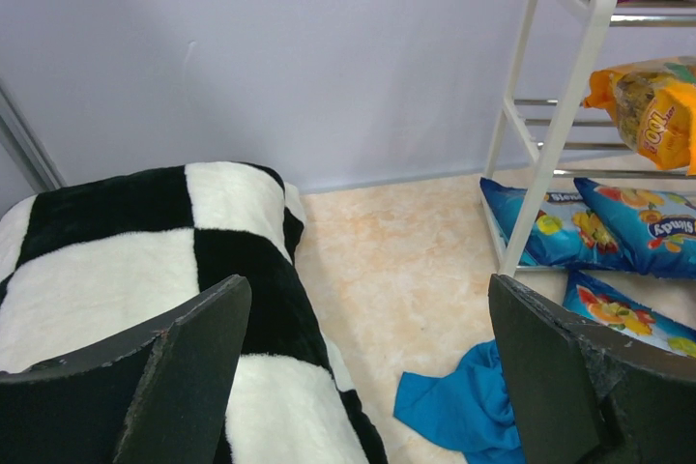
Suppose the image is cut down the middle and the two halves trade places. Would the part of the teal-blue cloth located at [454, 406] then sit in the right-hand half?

No.

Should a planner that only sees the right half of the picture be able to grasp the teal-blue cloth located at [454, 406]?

Yes.

